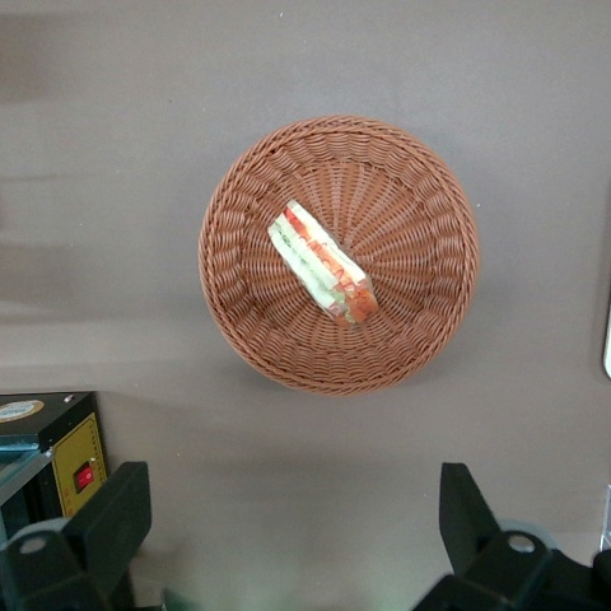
Q1. Panning which way, left or right, would be sensible if you want the basket located at <420, 306> centred in the shot?
(1) left (2) right
A1. 2

Q2. Does the basket located at <420, 306> appear somewhere other than right of the photo's centre?
(1) yes (2) no
A2. 2

